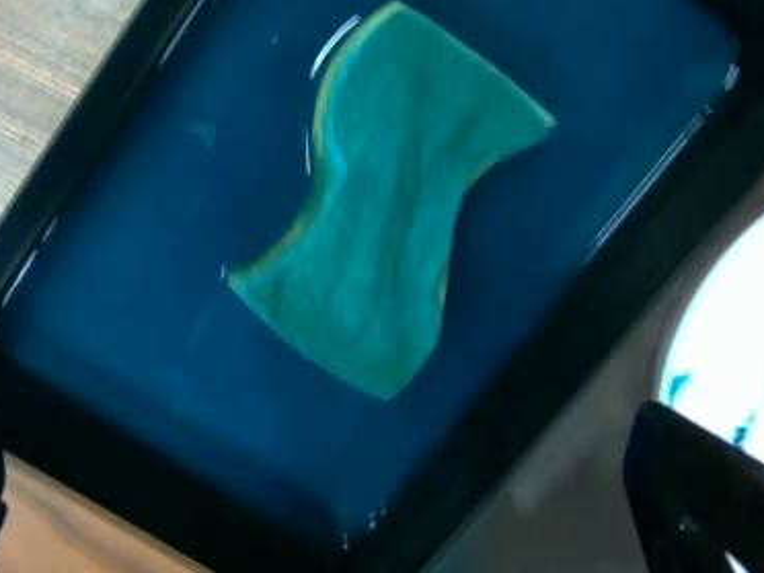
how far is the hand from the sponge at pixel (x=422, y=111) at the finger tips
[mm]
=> About 133 mm
